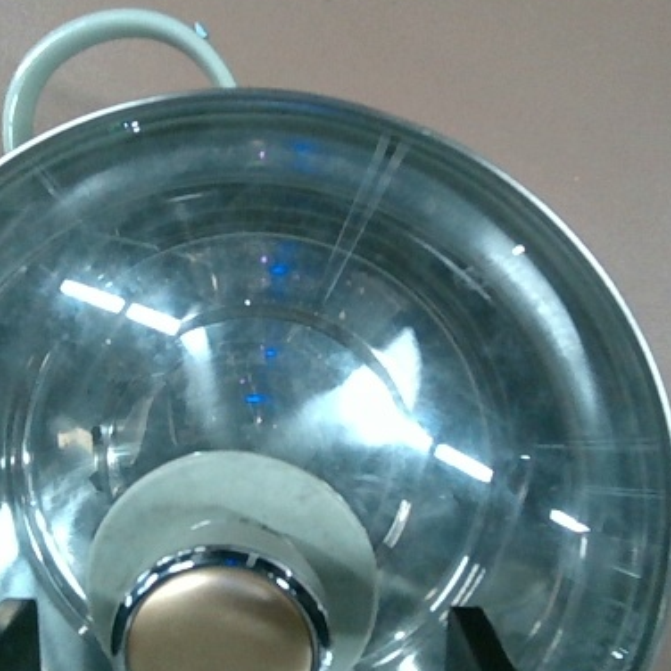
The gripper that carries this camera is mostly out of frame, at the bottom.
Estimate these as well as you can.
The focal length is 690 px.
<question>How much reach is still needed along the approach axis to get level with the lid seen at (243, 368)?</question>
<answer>5.3 cm</answer>
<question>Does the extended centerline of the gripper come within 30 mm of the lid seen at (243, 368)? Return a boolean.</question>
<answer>false</answer>
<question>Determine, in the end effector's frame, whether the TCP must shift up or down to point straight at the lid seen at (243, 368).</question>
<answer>up</answer>
